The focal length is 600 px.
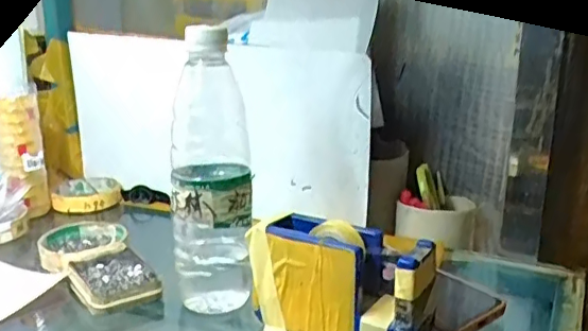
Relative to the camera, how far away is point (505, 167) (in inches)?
25.67

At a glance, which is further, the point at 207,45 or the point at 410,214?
the point at 410,214

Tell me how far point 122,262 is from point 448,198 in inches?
15.18

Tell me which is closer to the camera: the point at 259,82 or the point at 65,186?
the point at 259,82

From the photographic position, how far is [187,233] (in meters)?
0.486

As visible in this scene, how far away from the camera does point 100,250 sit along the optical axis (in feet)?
1.905

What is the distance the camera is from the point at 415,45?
73.6cm

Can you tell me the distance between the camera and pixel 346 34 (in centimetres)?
66.1

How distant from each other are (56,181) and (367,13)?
19.53 inches

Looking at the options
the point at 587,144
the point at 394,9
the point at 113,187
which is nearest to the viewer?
the point at 587,144

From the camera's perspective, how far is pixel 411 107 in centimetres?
76.8

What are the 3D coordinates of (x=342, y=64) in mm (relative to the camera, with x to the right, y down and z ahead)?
(50, -105, 624)

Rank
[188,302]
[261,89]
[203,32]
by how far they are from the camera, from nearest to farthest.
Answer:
[203,32]
[188,302]
[261,89]

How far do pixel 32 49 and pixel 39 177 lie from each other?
192 mm

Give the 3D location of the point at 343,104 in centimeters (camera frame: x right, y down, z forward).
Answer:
(5.1, -6.4, 62.7)

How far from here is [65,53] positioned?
0.798 m

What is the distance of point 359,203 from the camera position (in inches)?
25.96

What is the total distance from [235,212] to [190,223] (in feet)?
0.122

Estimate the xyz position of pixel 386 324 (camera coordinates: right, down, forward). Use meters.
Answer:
(0.064, 0.110, 0.415)

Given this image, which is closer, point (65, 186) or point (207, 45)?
point (207, 45)

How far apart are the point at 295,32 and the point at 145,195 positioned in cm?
30.4

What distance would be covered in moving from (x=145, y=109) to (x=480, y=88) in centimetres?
44.0

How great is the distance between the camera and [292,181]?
2.231ft
